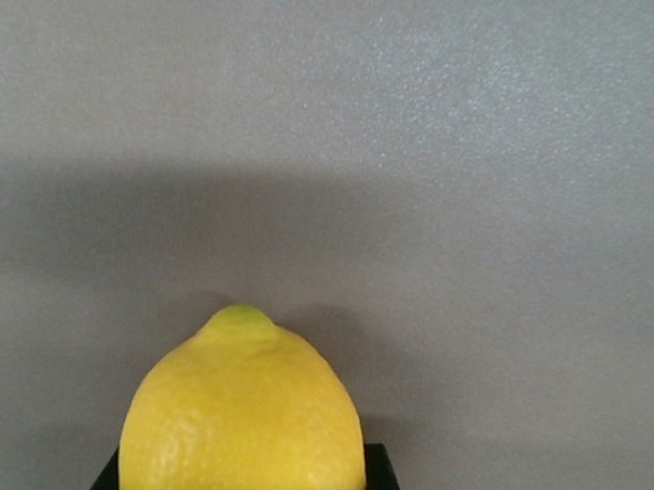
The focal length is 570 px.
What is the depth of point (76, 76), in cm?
15.9
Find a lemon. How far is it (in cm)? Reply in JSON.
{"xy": [241, 462], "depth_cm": 12.2}
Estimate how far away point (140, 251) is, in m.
0.167
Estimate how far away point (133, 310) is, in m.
0.171
